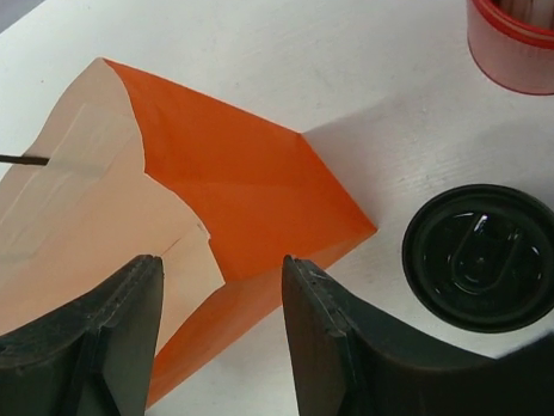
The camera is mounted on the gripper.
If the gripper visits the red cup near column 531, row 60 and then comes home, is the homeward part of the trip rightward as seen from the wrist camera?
no
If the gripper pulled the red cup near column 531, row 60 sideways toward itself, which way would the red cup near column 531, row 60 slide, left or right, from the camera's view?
left
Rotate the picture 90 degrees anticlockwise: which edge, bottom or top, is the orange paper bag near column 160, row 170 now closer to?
bottom
